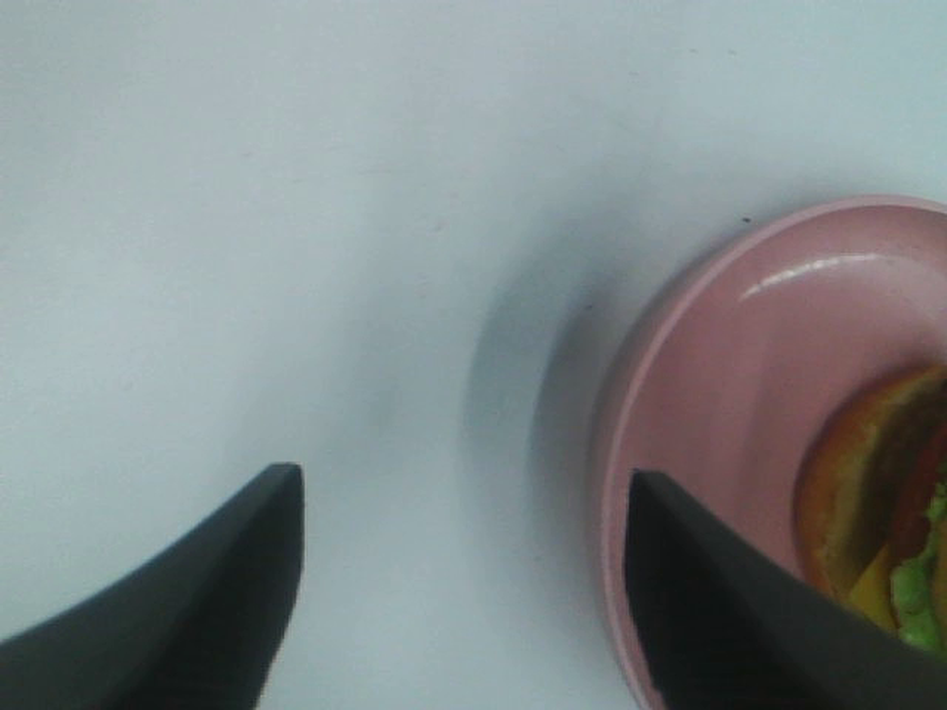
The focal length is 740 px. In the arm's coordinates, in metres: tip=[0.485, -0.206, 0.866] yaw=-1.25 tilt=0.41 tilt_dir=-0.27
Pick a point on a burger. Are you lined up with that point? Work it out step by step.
Burger: at (869, 516)
Where the gripper would land: (388, 426)
Gap right in the image ≈ 0.151 m
Gap up in the image ≈ -0.031 m
Image right, in the arm's axes = (cos(yaw), sin(yaw)) = (cos(-1.25), sin(-1.25)) = (0.315, -0.949)
Image up, in the arm's axes = (-sin(yaw), cos(yaw)) = (0.949, 0.315)
Move = gap right · image right + gap up · image up = 0.151 · (0.315, -0.949) + (-0.031) · (0.949, 0.315) = (0.018, -0.153) m
New position = tip + move = (0.485, -0.206) + (0.018, -0.153) = (0.503, -0.359) m
Length of the move = √(0.018² + (-0.153)²) = 0.154 m
Lined up (within 0.02 m)? 0.154 ≥ 0.02, so no
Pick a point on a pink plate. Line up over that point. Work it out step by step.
Pink plate: at (823, 302)
Where the gripper would land: (388, 426)
Gap right in the image ≈ 0.143 m
Gap up in the image ≈ 0.037 m
Image right, in the arm's axes = (cos(yaw), sin(yaw)) = (cos(-1.25), sin(-1.25)) = (0.315, -0.949)
Image up, in the arm's axes = (-sin(yaw), cos(yaw)) = (0.949, 0.315)
Move = gap right · image right + gap up · image up = 0.143 · (0.315, -0.949) + 0.037 · (0.949, 0.315) = (0.080, -0.124) m
New position = tip + move = (0.485, -0.206) + (0.080, -0.124) = (0.565, -0.330) m
Length of the move = √(0.080² + (-0.124)²) = 0.148 m
Lined up before the move (within 0.02 m)? 0.148 ≥ 0.02, so no
